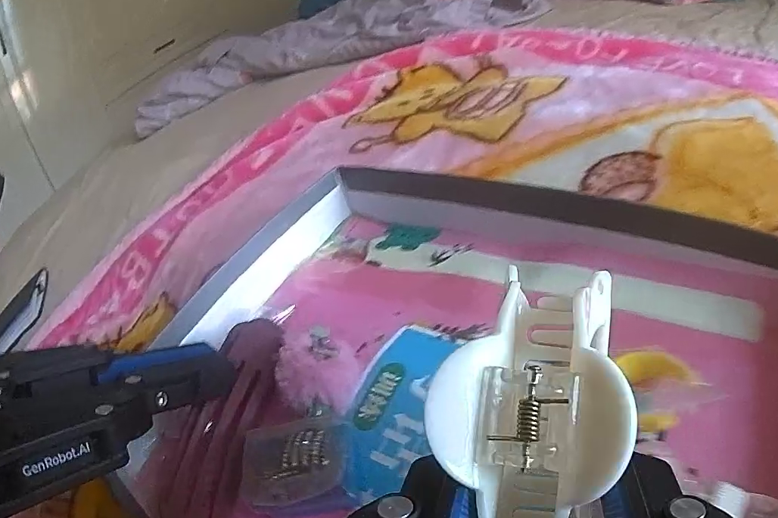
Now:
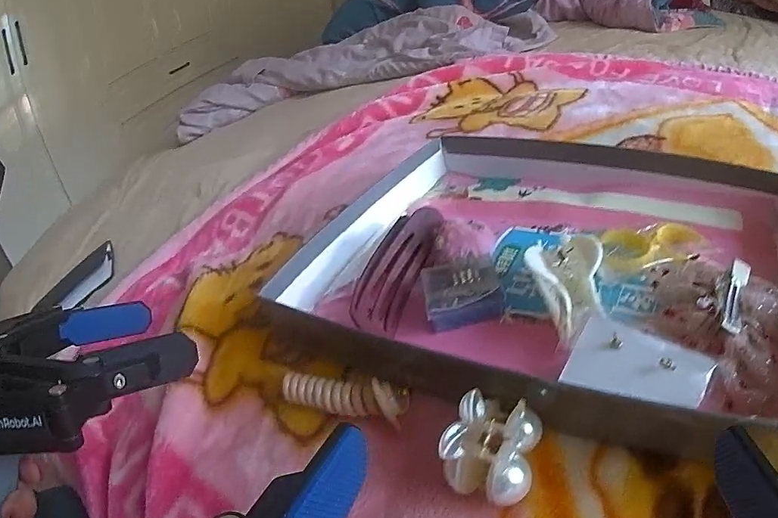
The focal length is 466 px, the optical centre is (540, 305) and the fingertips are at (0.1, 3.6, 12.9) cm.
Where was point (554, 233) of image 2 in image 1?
[462, 342]
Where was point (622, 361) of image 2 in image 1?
out of view
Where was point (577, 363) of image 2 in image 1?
out of view
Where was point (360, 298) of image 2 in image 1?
[180, 464]
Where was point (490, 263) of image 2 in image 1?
[350, 410]
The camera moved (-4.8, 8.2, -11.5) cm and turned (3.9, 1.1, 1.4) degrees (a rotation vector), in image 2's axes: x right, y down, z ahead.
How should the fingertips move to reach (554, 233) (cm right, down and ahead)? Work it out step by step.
Match in image 1: (462, 342)
Lens distortion: small
Without the rotation = (462, 342) rotated by (-3.9, -1.1, -1.4) degrees = (453, 376)
Parallax in y = 376 − 233 = 143 px
Pixels from centre = 376 − 305 = 71 px
Depth = (focal length × move down − pixels from centre × move ahead) / parallax = (466 × 8.2 − 71 × (-11.5)) / 143 = (3821.2 − (-816.5)) / 143 = 4637.7 / 143 = 32.4 cm
Right of the camera = (x − centre x) × depth / focal length = (554 − 540) × 32.4 / 466 = 1.0 cm
Down from the camera = (y − centre y) × depth / focal length = (233 − 305) × 32.4 / 466 = -5.0 cm
Offset = (right, down, depth) − fingertips = (1.0, -5.0, 32.4) − (0.1, 3.6, 12.9) = (0.9, -8.6, 19.5) cm
Would closing now pinch that exact spot? no
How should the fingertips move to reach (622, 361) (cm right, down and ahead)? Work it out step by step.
Match in image 1: out of view, so can't triangulate
Estimated depth ≈ 20.8 cm
Right of the camera = (x − centre x) × depth / focal length = (622 − 540) × 20.8 / 466 = 3.7 cm
Down from the camera = (y − centre y) × depth / focal length = (361 − 305) × 20.8 / 466 = 2.5 cm
Offset = (right, down, depth) − fingertips = (3.7, 2.5, 20.8) − (0.1, 3.6, 12.9) = (3.6, -1.1, 7.9) cm
Would closing now pinch that exact spot? no
